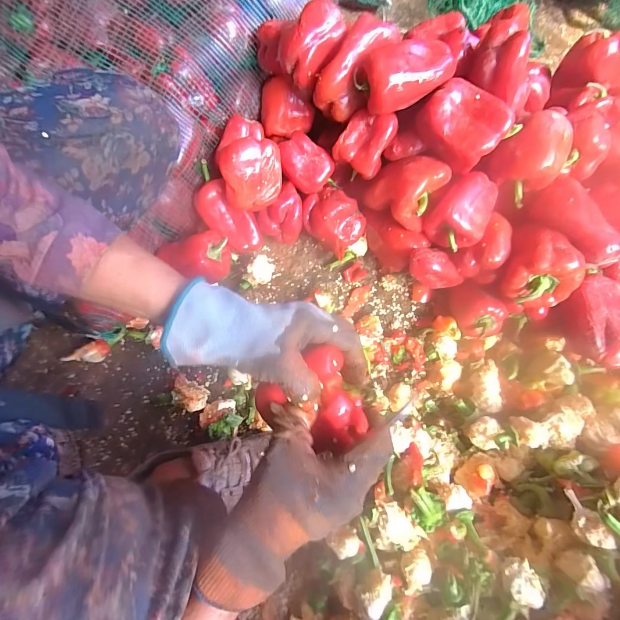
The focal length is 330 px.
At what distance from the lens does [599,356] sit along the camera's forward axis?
1.251ft

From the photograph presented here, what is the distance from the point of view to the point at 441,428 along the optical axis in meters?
0.43

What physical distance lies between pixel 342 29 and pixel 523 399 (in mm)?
488

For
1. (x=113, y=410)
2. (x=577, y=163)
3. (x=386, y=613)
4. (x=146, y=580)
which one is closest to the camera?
(x=146, y=580)

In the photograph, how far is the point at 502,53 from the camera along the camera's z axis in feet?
1.10

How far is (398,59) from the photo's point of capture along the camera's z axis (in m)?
0.35

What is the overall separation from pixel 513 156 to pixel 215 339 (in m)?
0.38

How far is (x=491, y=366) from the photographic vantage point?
0.44m

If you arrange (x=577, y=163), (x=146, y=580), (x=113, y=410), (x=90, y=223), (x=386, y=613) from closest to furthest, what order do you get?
(x=146, y=580), (x=90, y=223), (x=386, y=613), (x=577, y=163), (x=113, y=410)

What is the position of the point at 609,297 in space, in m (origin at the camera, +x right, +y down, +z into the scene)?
(0.355, -0.015, 0.392)

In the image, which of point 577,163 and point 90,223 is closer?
point 90,223

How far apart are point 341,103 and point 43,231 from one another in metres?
0.36

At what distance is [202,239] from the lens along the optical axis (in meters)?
0.44

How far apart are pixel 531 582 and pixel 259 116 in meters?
0.66

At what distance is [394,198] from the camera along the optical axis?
43.1 centimetres

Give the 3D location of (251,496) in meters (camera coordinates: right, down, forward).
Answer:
(-0.040, 0.128, 0.228)

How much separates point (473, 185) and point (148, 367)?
498mm

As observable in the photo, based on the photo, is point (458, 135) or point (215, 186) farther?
point (215, 186)

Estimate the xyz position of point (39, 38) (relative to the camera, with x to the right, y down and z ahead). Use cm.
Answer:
(-30.0, -30.1, 36.7)

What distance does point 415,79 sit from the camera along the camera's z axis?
36.0cm

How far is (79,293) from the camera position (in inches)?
9.53

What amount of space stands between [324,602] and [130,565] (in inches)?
12.85
